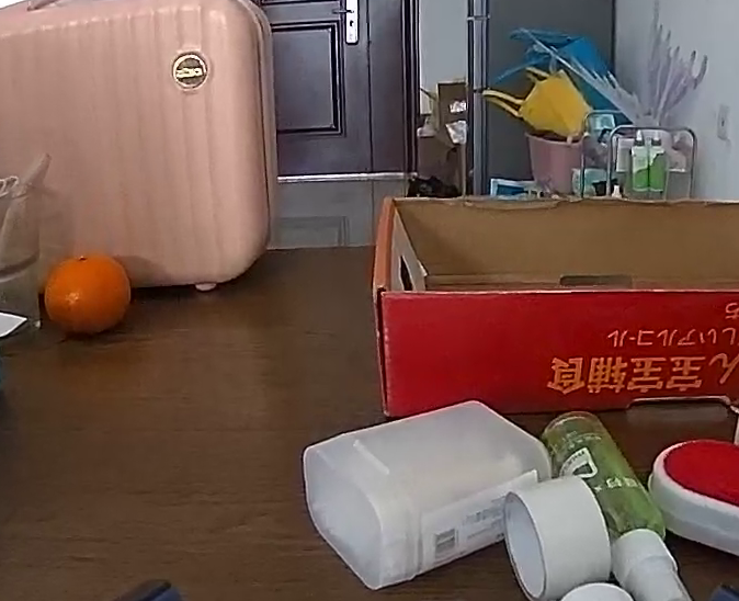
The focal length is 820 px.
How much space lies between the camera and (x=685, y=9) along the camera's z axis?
2.188 m

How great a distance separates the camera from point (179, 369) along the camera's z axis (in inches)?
20.22

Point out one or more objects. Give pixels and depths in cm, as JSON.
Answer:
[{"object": "pink case", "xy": [92, 133], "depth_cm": 60.0}, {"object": "white container", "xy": [416, 495], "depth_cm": 29.8}, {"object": "red cardboard box", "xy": [657, 352], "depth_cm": 41.5}]

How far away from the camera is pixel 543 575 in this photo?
276 millimetres

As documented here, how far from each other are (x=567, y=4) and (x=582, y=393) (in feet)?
9.619

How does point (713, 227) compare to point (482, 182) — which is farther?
point (482, 182)

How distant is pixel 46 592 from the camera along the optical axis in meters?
0.306

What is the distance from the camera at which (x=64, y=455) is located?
0.416 meters

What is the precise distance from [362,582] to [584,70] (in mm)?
2498

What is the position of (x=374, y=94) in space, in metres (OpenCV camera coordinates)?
(0.016, -1.246, 4.870)

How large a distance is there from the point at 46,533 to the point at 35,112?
1.212 ft

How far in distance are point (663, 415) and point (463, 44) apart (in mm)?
4606

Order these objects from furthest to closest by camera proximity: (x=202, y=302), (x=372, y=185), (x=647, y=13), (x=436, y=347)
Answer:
(x=372, y=185) → (x=647, y=13) → (x=202, y=302) → (x=436, y=347)

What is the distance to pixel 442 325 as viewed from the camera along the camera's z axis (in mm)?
413

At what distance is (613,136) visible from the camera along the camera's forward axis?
2096 mm

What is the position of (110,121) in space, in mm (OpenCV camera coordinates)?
(-199, -139, 598)

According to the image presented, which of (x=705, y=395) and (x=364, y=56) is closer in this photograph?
(x=705, y=395)

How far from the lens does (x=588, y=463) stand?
0.326 m
